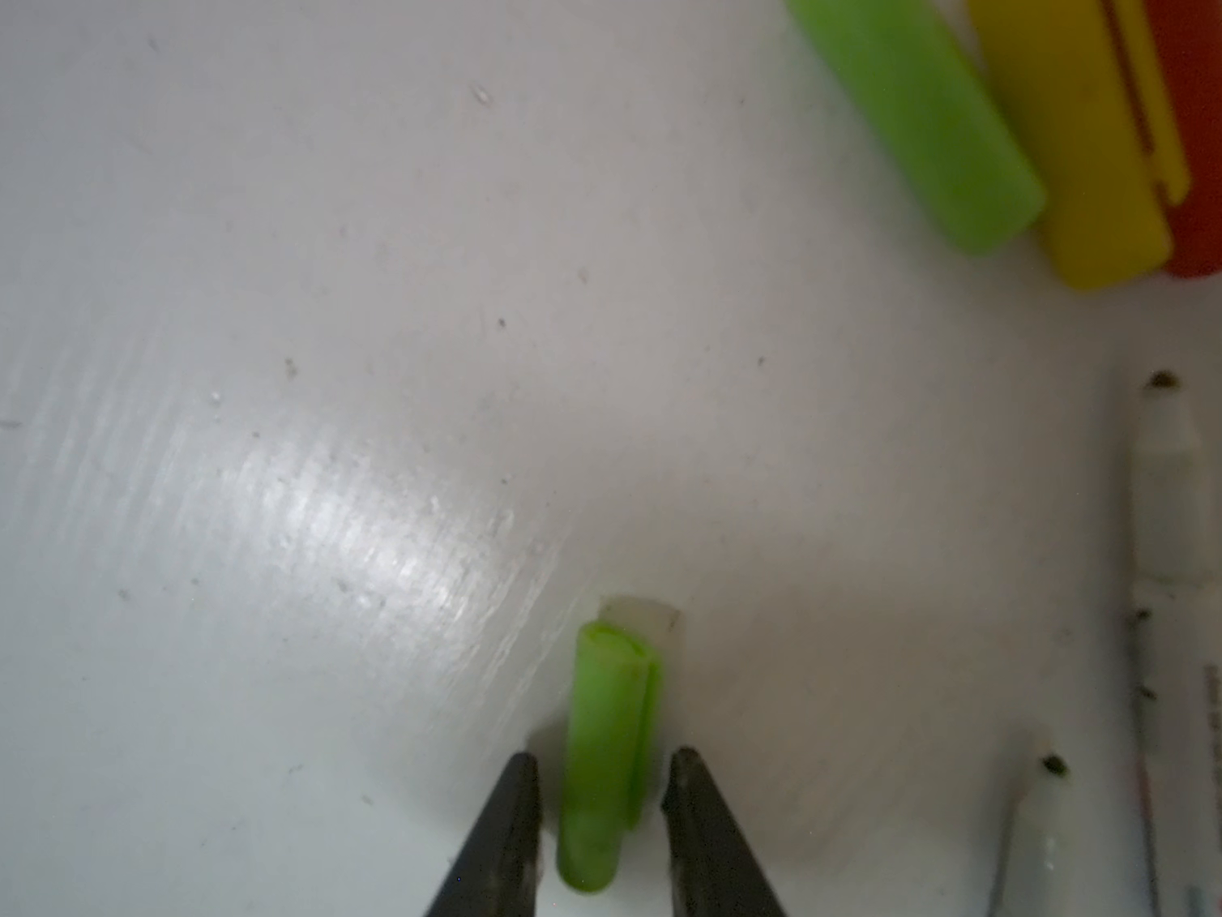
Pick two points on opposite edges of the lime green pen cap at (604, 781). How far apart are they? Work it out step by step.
True size ≈ 4.3 cm
Opposite edges: (593, 892), (621, 630)
Size in pixels = √((621 - 593)² + (892 - 630)²) = 263 px
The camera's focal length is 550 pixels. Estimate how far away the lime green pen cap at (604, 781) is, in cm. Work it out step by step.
Depth = focal length · true size / size in pixels = 550 · 4.3 / 263 = 9.0 cm
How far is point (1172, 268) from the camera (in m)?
0.07
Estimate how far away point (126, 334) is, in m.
0.08
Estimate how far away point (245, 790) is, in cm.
9.6
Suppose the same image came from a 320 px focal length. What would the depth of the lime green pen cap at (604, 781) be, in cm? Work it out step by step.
Depth = focal length · true size / size in pixels = 320 · 4.3 / 263 = 5.2 cm
